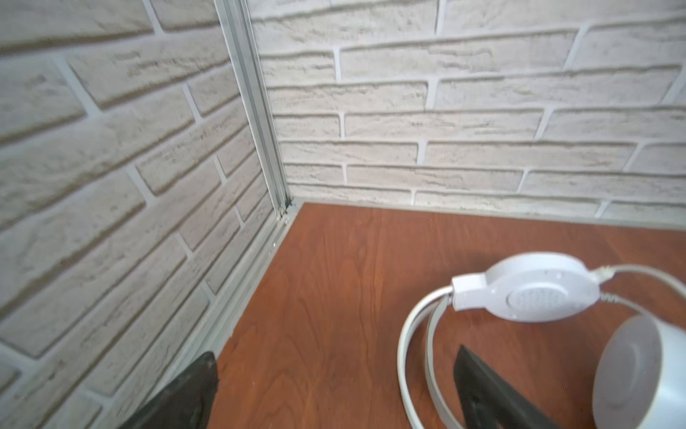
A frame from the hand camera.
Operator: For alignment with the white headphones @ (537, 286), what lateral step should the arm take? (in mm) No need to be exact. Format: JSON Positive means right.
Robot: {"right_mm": 202}
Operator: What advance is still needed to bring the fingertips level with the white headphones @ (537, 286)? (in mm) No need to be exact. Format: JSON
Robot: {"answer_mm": 125}
